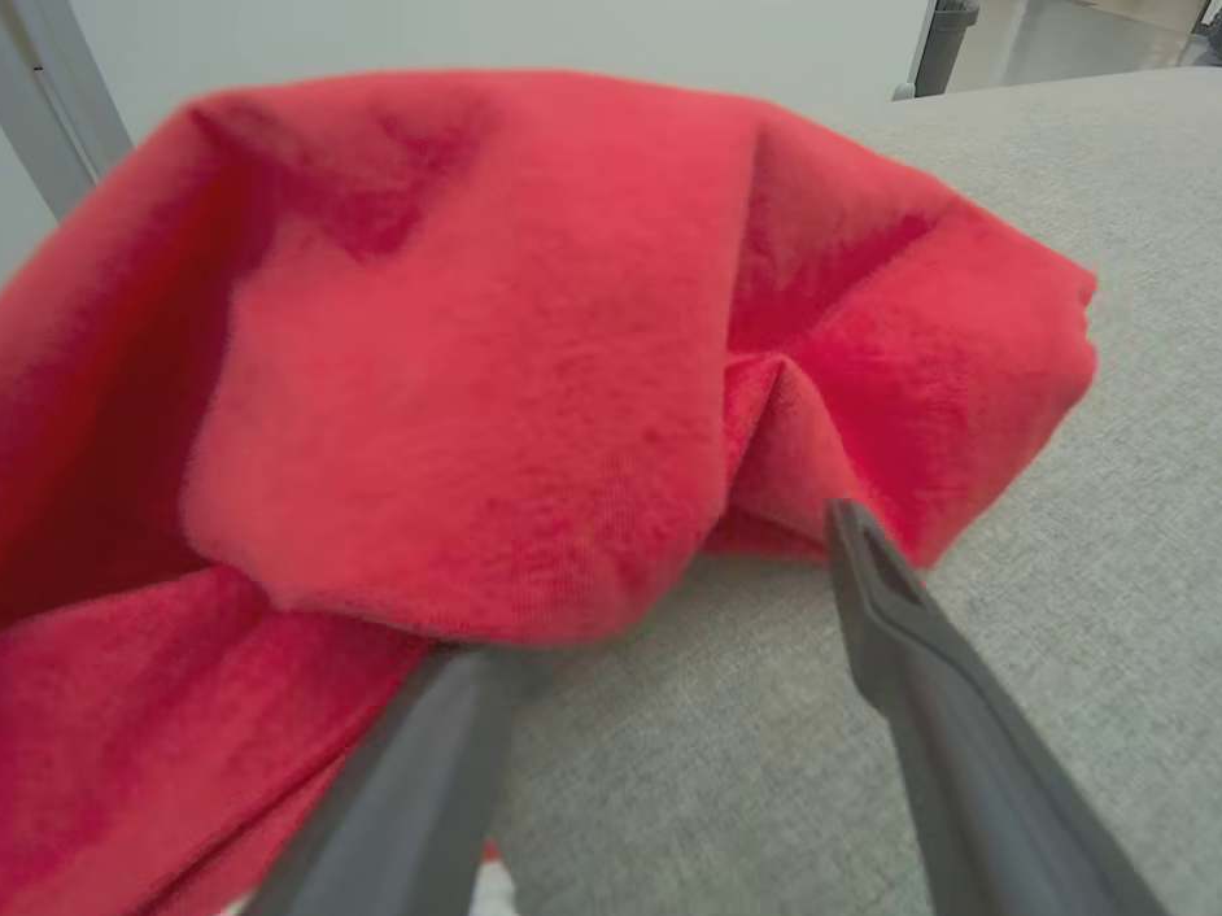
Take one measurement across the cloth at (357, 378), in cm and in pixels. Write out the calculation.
Real size ≈ 7.1 cm
Opposite edges: (216, 95), (487, 638)
Size in the image = sqrt((487 - 216)^2 + (638 - 95)^2) = 607 px
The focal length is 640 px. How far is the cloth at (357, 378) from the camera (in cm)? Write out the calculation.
Distance = focal length * real size / size in the image = 640 * 7.1 / 607 = 7.5 cm
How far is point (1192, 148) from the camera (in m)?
0.38
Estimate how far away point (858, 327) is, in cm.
11.5
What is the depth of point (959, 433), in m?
0.12
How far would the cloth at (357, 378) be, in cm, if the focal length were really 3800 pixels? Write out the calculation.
Distance = focal length * real size / size in the image = 3800 * 7.1 / 607 = 44.4 cm
